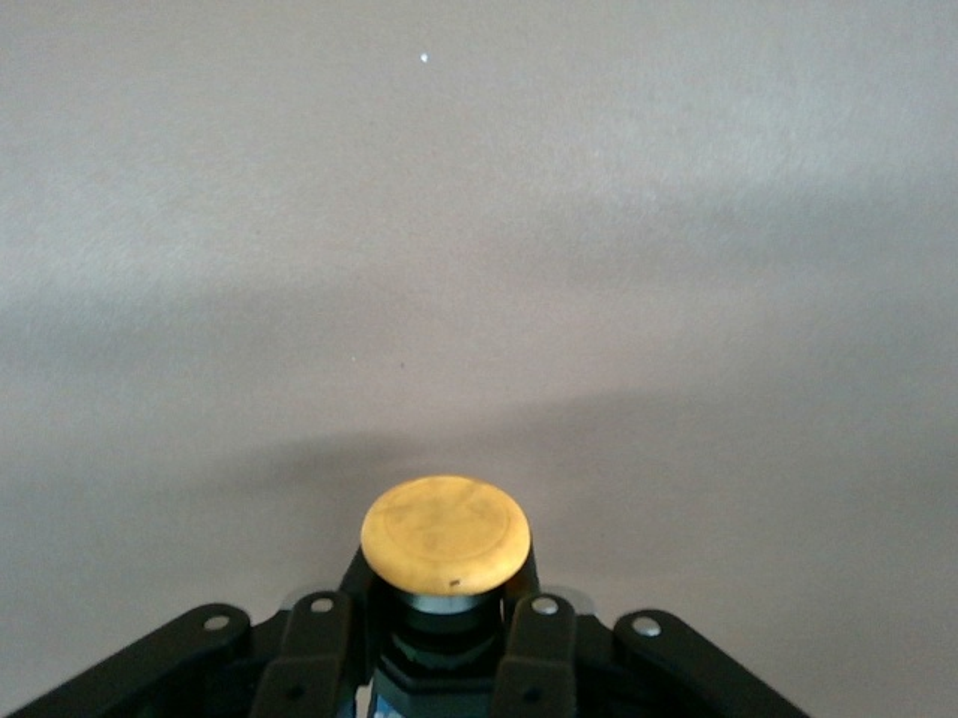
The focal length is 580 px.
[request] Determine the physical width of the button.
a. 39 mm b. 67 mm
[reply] a
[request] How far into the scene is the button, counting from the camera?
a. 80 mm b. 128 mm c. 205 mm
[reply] b
